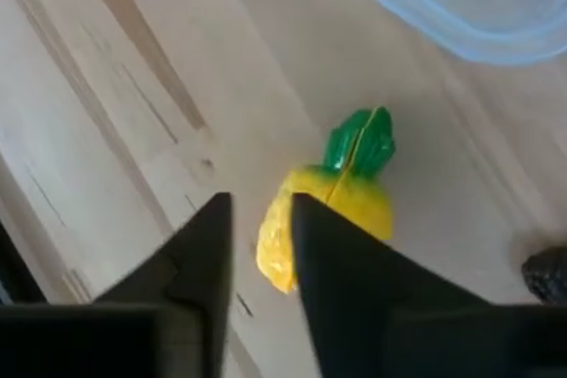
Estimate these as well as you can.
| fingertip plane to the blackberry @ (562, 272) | 47 millimeters |
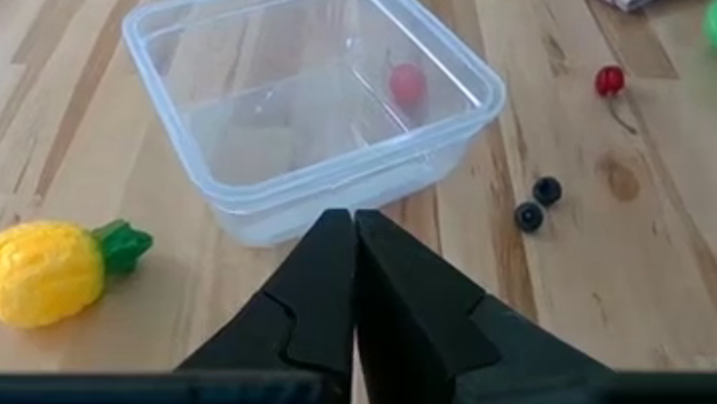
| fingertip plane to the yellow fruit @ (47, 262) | 156 millimeters |
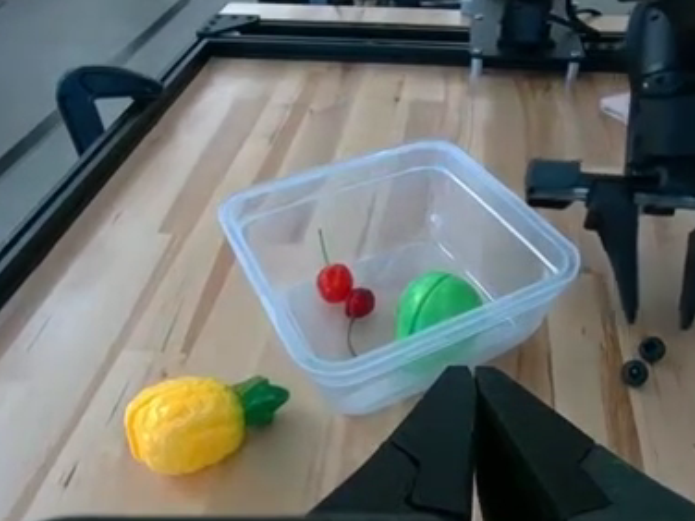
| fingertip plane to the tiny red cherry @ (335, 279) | 274 millimeters |
